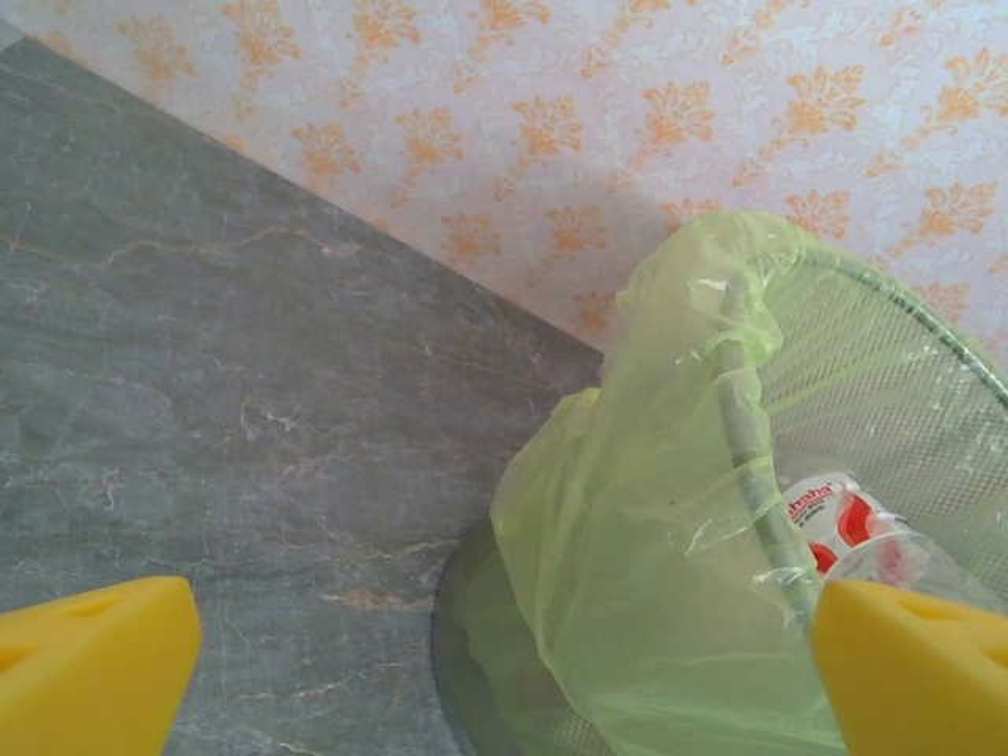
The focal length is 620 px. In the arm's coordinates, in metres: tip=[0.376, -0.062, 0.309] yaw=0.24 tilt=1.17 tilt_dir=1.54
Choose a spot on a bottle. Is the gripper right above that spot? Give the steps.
Bottle: at (856, 539)
Where the gripper would land: below the image
Offset right in the image ≈ 0.237 m
Offset up in the image ≈ 0.083 m
Image right, in the arm's axes = (cos(yaw), sin(yaw)) = (cos(0.24), sin(0.24)) = (0.971, 0.238)
Image up, in the arm's axes = (-sin(yaw), cos(yaw)) = (-0.238, 0.971)
Move = offset right × image right + offset up × image up = 0.237 × (0.971, 0.238) + 0.083 × (-0.238, 0.971) = (0.210, 0.137) m
Goal = tip + move = (0.376, -0.062) + (0.210, 0.137) = (0.586, 0.075) m
Distance to move = √(0.210² + 0.137²) = 0.251 m
Lined up (within 0.02 m)? 0.251 ≥ 0.02, so no
